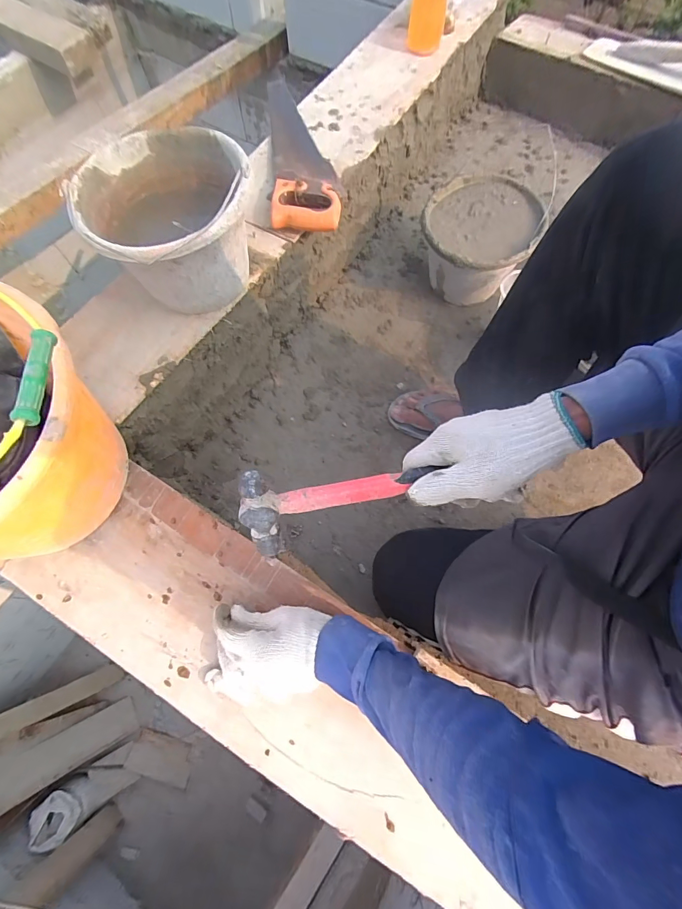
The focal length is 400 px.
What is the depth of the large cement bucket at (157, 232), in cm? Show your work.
Edges: (187, 126), (187, 315)
Real span ~ 27.3 cm
Span in pixels = 315 - 126 = 189 px
Distance = focal length * real span / span in pixels = 400 * 27.3 / 189 = 57.8 cm
